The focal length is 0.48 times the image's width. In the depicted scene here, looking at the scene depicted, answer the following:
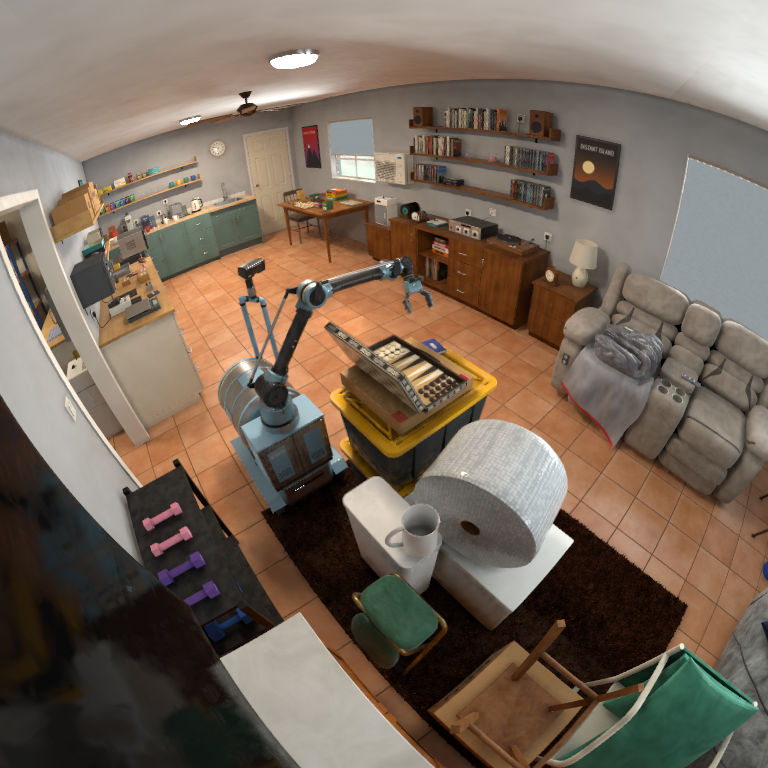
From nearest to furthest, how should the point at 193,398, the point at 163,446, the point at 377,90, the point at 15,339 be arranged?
1. the point at 15,339
2. the point at 163,446
3. the point at 193,398
4. the point at 377,90

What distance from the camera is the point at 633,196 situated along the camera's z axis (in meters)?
2.26

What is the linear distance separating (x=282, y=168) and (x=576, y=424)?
6554mm

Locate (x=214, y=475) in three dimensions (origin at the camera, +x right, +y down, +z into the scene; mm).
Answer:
(-1178, 636, 2322)

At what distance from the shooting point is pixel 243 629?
1.17m

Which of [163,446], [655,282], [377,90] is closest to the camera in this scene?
[655,282]

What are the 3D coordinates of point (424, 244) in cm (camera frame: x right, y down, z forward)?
(47.0, -162.0, 405.6)

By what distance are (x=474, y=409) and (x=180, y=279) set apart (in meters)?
5.38

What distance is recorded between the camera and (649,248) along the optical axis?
7.781ft

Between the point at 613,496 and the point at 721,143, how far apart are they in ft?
8.85

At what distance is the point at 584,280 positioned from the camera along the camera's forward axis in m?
2.88

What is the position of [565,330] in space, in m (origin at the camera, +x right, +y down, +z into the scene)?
(1.296, -0.382, 2.395)

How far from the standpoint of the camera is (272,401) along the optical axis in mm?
1666

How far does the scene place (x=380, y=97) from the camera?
3.78 metres

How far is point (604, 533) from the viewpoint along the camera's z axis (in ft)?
5.99

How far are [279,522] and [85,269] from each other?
84.59 inches

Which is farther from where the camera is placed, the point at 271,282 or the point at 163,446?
the point at 271,282

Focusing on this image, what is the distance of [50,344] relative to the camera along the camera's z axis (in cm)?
222.5

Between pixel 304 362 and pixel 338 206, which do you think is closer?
pixel 304 362

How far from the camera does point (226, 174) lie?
5397mm

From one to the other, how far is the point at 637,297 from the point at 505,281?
4.177 feet

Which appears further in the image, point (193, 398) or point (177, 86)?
point (193, 398)

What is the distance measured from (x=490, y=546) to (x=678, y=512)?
1.71 meters
